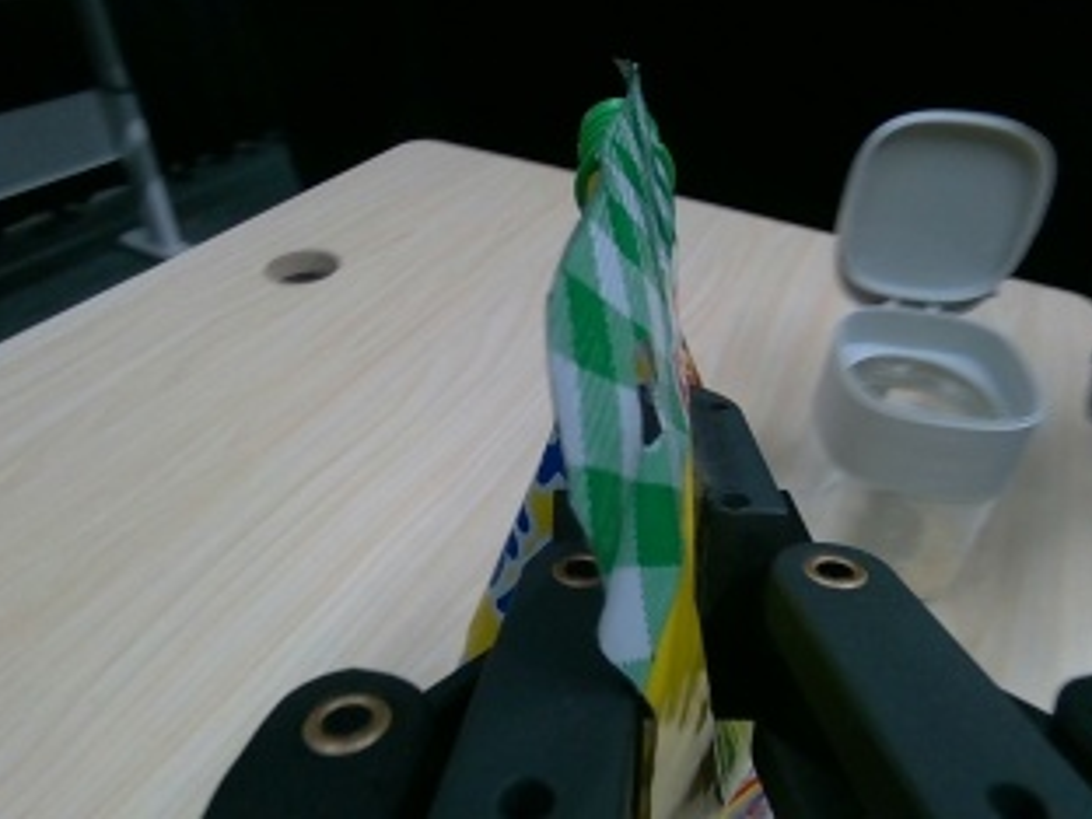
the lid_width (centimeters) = 7.6
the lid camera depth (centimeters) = 30.3
